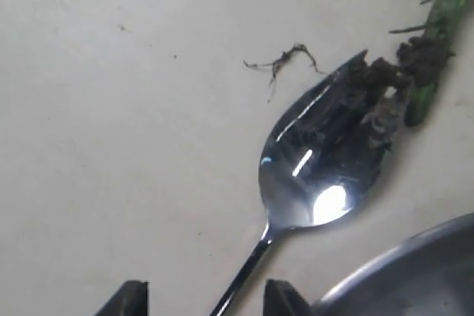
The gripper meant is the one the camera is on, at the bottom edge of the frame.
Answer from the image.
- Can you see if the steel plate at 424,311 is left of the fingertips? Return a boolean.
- false
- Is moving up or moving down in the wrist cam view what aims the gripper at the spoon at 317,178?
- up
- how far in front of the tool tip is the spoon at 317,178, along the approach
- 40 mm
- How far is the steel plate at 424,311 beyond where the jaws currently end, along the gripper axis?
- 25 mm
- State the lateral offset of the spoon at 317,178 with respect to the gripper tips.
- right 38 mm
